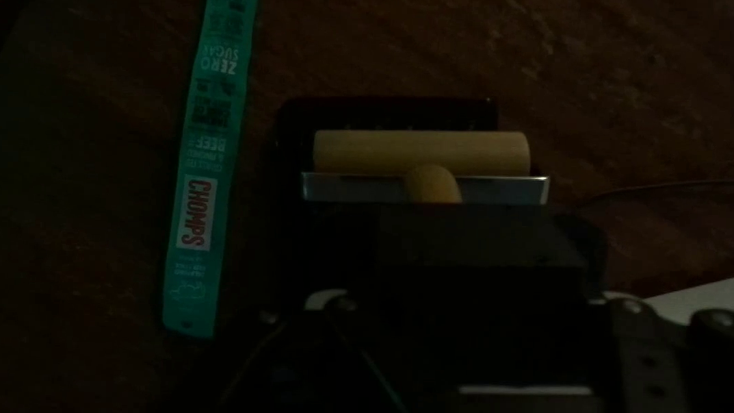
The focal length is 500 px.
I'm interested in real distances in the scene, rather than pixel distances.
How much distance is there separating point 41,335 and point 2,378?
3.7 centimetres

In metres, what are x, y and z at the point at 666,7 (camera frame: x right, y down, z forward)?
(0.205, -0.136, 0.351)

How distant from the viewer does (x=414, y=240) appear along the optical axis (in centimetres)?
13.8

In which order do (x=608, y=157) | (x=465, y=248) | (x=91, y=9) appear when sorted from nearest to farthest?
1. (x=465, y=248)
2. (x=91, y=9)
3. (x=608, y=157)

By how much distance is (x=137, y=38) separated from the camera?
1.016 ft

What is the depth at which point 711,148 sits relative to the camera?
1.194 ft

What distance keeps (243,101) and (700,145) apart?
1.047 feet

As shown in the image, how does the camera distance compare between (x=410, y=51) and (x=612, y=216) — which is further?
(x=612, y=216)

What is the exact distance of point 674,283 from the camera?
36.9 cm

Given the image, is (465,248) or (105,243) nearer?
(465,248)

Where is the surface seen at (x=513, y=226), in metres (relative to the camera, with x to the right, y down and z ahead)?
(0.043, 0.006, 0.147)

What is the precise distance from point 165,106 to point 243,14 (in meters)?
0.075

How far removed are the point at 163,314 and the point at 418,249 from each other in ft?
0.788

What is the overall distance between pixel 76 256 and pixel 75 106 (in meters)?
0.093

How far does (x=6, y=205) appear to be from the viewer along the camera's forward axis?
0.308 metres

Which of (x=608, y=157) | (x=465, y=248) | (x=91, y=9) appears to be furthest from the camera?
(x=608, y=157)

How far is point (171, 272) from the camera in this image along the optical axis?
31.1cm

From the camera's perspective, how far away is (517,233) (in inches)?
5.64

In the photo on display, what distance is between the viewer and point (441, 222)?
0.149m

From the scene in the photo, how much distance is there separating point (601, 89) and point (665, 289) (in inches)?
6.04

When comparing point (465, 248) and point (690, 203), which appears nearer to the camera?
point (465, 248)

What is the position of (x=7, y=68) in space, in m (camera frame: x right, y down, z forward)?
(-0.216, -0.083, 0.303)

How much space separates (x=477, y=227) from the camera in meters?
0.146
